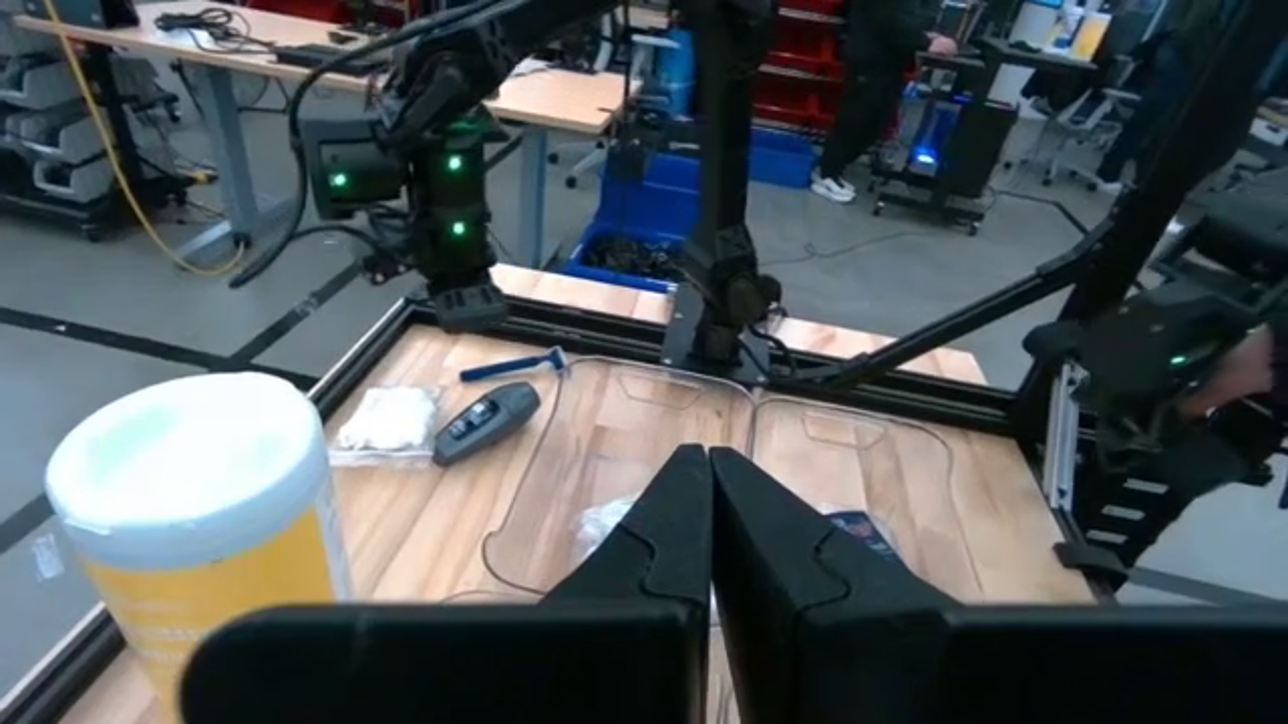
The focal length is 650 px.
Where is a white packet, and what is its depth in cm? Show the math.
Location: (387, 431)
Opposite edges: (341, 426), (433, 426)
Size in the image = 433 - 341 = 92 px
Actual size ~ 8.5 cm
Depth = focal length * actual size / size in the image = 650 * 8.5 / 92 = 60.1 cm
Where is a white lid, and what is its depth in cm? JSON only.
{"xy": [190, 469], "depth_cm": 28.5}
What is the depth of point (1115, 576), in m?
0.59
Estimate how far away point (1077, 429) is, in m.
0.69
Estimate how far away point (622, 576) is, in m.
0.06
